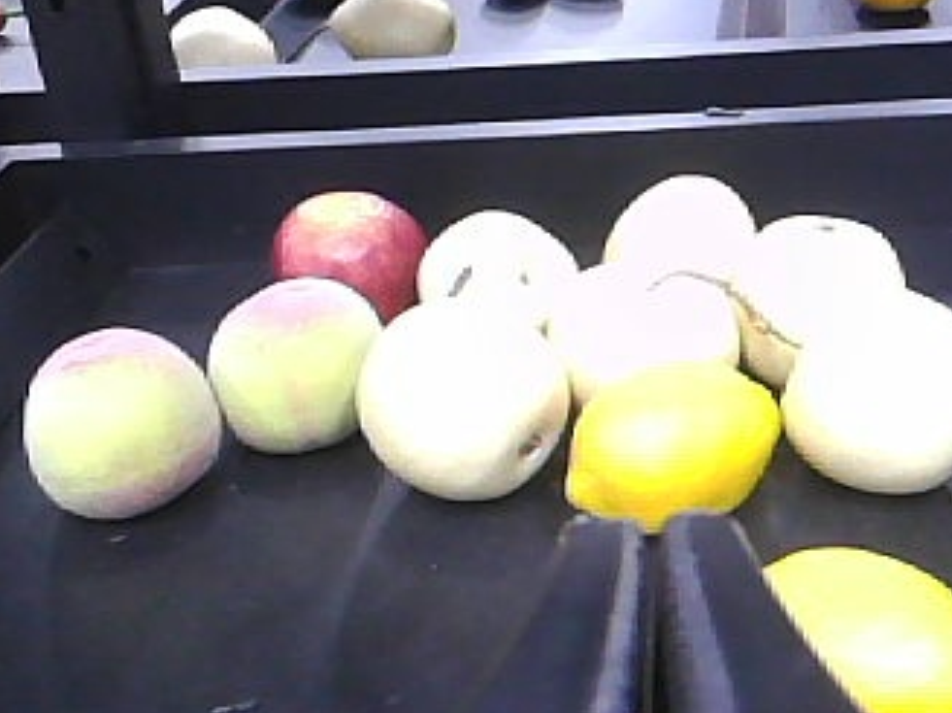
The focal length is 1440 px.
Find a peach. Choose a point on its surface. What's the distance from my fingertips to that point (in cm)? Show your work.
Where the fingertips would meet: at (637, 625), depth ≈ 12.0 cm
Peach: at (292, 362), depth ≈ 61.8 cm
Forward = object depth - fingertip depth = 61.8 - 12.0 = 49.8 cm
Right of the fingertips ≈ -14.7 cm
Down from the fingertips ≈ 1.1 cm
Straight-line distance = sqrt(forward^2 + right^2 + down^2) = sqrt(49.8^2 + (-14.7)^2 + 1.1^2) = 51.9 cm
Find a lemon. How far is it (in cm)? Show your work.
Position in the image: (671, 440)
Edge pixels: (572, 446), (775, 446)
Span in the image = 775 - 572 = 203 px
Physical span ≈ 8.0 cm
Distance from the camera = focal length * physical span / span in the image = 1440 * 8.0 / 203 = 56.7 cm
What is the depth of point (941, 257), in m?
0.78
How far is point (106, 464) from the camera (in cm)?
58.0
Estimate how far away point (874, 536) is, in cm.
56.2
